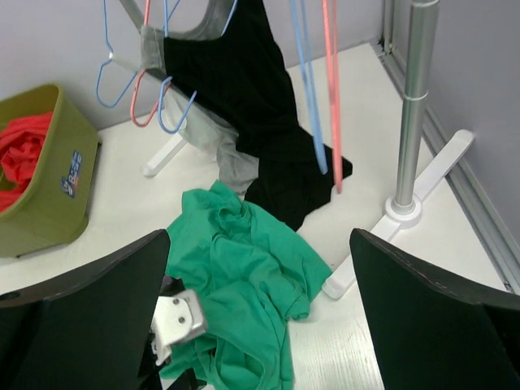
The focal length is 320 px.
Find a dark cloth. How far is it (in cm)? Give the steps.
Position in the image: (239, 77)
Opposite edges: (215, 39), (307, 214)
Size in pixels = √((307 - 215)² + (214 - 39)²) = 198 px
Actual size ≈ 31.7 cm
Distance = focal length × actual size / size in pixels = 320 × 31.7 / 198 = 51.2 cm
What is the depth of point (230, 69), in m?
0.451
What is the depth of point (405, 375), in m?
0.094
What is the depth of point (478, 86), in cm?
48.4
